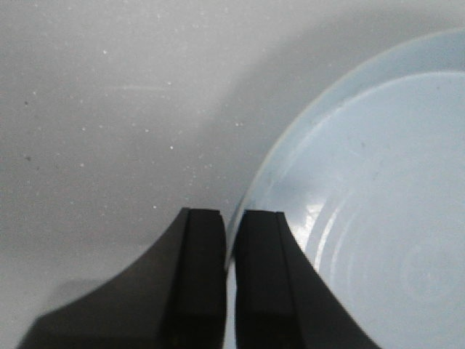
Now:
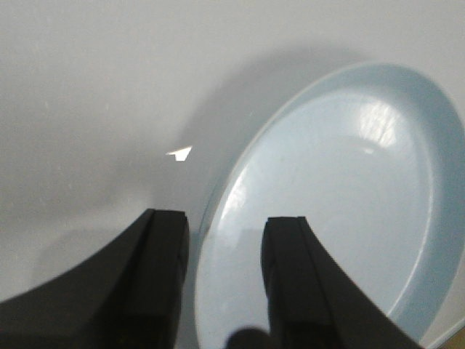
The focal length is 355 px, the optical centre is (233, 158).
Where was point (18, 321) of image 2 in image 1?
on the gripper
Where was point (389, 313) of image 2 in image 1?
out of view
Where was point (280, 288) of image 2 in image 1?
on the gripper
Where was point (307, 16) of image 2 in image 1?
out of view
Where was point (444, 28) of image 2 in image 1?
out of view
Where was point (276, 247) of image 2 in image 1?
on the gripper
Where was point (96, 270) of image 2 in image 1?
on the gripper
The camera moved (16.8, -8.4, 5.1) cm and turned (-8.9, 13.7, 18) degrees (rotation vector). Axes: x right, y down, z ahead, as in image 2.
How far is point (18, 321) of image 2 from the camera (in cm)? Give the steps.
Match in image 1: it moves with the camera, so can't triangulate
Estimated depth ~ 6.1 cm
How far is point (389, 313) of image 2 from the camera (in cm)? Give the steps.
Match in image 1: out of view, so can't triangulate
Estimated depth ~ 23.7 cm
